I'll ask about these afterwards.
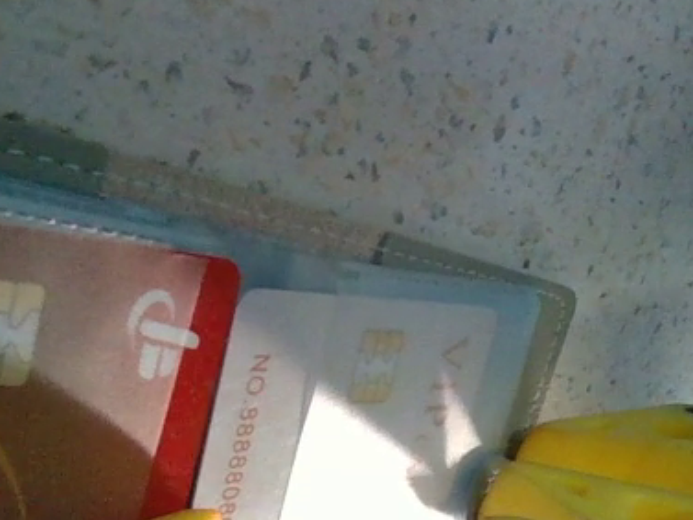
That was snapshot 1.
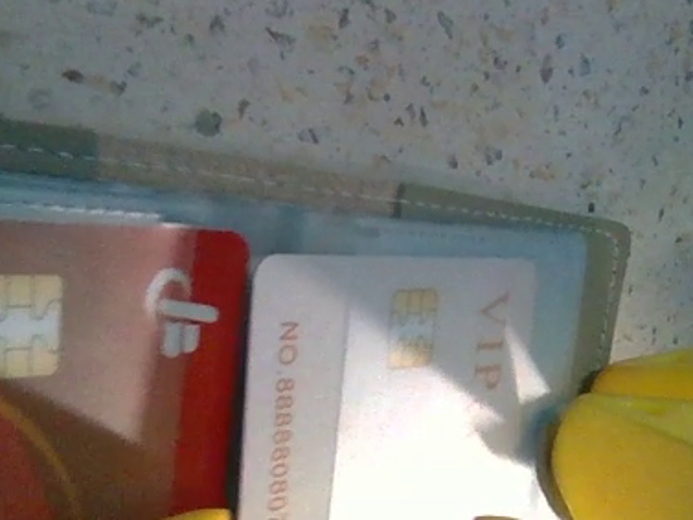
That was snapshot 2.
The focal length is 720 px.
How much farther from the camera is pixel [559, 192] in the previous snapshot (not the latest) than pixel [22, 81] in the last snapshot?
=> 58 millimeters
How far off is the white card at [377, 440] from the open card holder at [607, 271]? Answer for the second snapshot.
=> 64 millimeters
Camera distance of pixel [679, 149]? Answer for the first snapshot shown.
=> 162 millimeters
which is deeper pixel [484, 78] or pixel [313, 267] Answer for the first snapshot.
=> Pixel [484, 78]
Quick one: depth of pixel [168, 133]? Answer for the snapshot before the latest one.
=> 89 millimeters
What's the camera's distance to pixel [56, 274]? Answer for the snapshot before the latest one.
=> 74 millimeters
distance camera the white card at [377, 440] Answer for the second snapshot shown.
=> 101 millimeters
